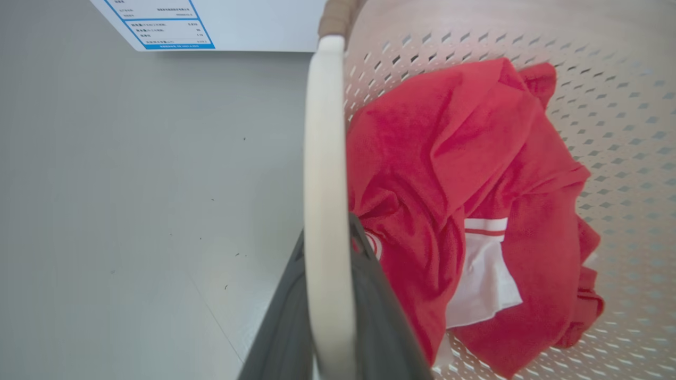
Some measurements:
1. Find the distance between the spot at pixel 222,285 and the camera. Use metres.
0.214
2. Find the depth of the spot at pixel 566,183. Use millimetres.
162
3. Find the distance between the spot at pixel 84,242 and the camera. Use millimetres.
202
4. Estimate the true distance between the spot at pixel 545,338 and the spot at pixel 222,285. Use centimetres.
22.9
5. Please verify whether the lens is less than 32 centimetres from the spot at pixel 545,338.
Yes
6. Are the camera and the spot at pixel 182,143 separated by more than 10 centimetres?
Yes
